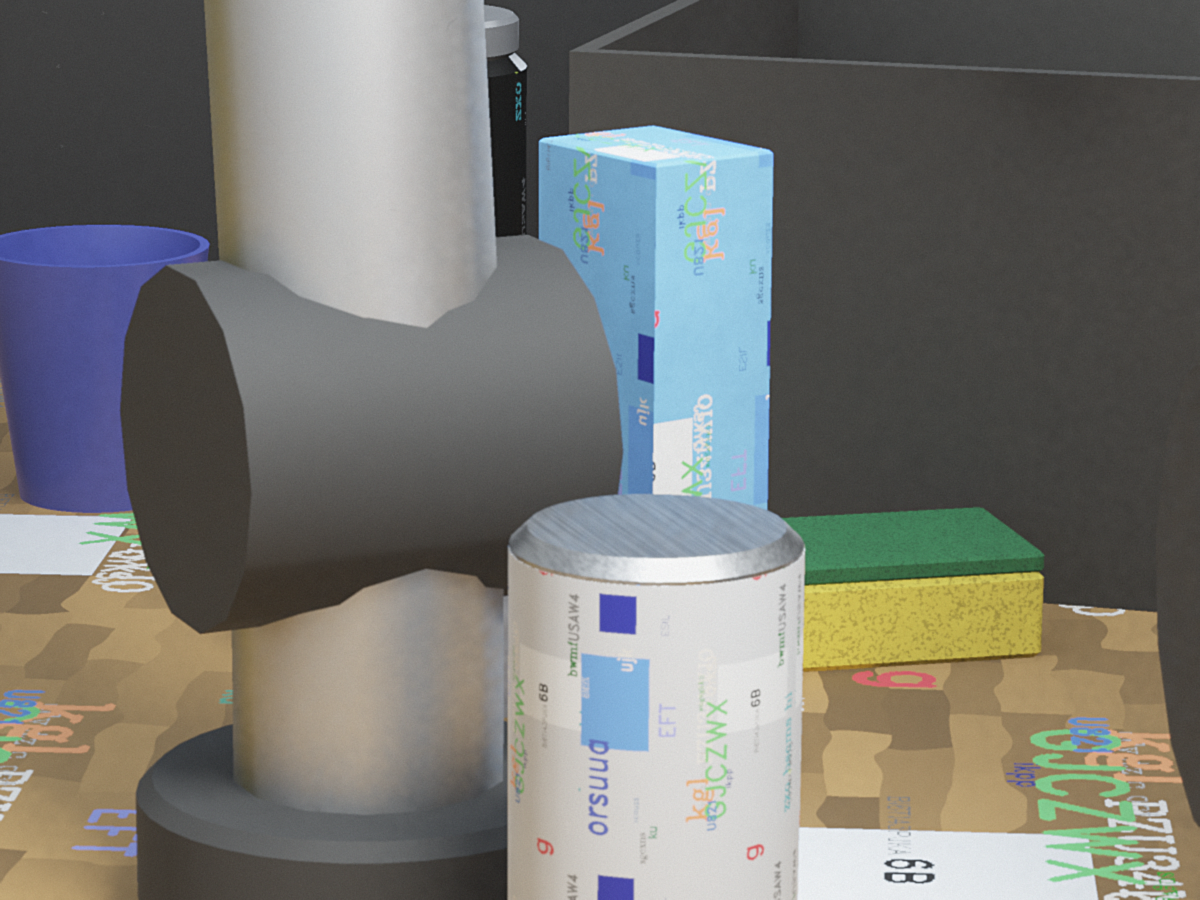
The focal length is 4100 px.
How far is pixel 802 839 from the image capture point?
1081 millimetres

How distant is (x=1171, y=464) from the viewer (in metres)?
0.842

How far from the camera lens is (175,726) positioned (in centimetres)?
117.4

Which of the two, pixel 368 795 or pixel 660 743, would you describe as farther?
pixel 368 795

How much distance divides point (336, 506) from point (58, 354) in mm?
457

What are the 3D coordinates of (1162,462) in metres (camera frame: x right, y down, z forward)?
(0.177, 0.004, 1.287)

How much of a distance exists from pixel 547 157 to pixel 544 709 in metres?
0.228

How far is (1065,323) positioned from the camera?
1.285m

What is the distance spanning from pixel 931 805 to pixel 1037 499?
0.213 m

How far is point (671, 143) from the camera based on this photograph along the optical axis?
42.53 inches

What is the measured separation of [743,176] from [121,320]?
15.01 inches

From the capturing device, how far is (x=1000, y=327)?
1.291 meters

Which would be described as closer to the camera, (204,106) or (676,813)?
(676,813)

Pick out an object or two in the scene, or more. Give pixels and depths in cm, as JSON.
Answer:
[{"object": "sponge", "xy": [917, 589], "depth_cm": 123.2}]

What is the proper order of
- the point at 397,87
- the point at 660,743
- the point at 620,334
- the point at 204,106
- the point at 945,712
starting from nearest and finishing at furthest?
1. the point at 660,743
2. the point at 397,87
3. the point at 620,334
4. the point at 945,712
5. the point at 204,106

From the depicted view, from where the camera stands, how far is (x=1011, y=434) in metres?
1.298

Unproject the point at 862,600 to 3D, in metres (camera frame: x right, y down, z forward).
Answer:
(0.079, 0.045, 1.228)

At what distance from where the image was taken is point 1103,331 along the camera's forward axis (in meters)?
1.283
